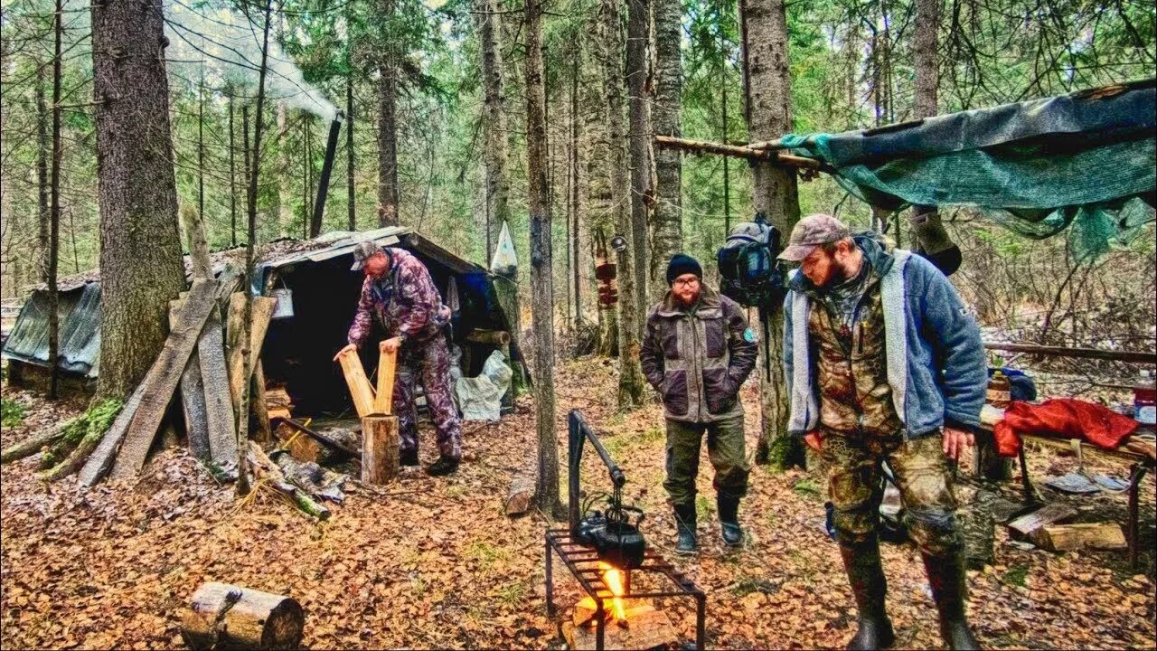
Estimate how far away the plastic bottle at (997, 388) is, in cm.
619.9
